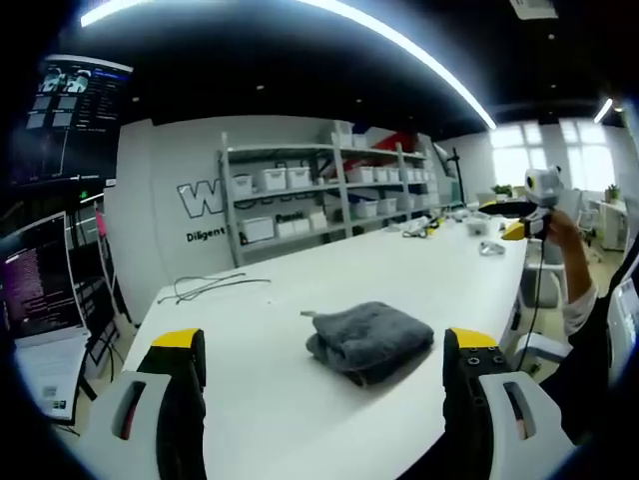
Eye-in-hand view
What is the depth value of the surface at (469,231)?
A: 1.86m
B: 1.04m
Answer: B: 1.04m
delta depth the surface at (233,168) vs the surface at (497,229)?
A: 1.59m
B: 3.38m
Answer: A: 1.59m
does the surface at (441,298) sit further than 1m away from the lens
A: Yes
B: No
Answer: B: No
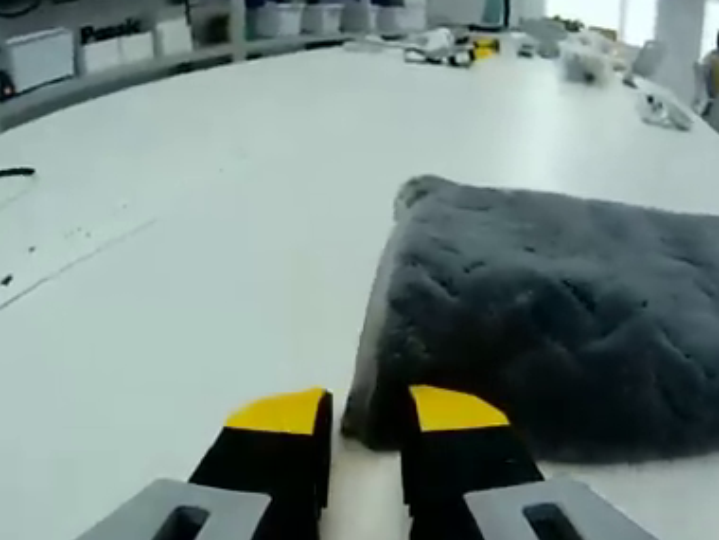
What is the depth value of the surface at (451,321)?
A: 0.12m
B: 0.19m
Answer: A: 0.12m
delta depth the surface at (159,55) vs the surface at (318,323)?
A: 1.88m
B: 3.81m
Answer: A: 1.88m
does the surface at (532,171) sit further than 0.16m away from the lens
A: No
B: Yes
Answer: B: Yes
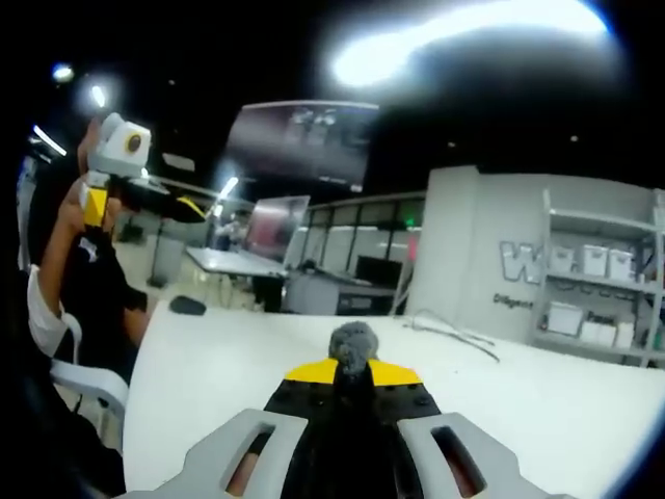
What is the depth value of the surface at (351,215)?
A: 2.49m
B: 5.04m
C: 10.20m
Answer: B: 5.04m
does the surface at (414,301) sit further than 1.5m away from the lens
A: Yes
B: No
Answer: A: Yes
